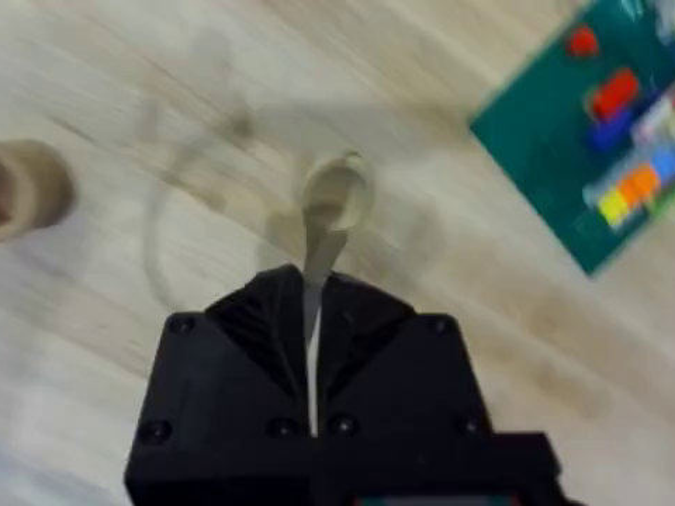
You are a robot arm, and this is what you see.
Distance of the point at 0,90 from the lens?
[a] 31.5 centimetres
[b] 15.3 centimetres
[a] 31.5 centimetres
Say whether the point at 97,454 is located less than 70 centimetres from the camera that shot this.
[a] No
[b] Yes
[b] Yes
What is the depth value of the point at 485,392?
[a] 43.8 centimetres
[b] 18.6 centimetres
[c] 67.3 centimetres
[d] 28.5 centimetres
[a] 43.8 centimetres
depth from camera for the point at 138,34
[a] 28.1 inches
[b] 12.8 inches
[b] 12.8 inches
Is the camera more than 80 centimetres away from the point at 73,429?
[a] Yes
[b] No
[b] No
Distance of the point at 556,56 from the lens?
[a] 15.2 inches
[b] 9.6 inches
[a] 15.2 inches
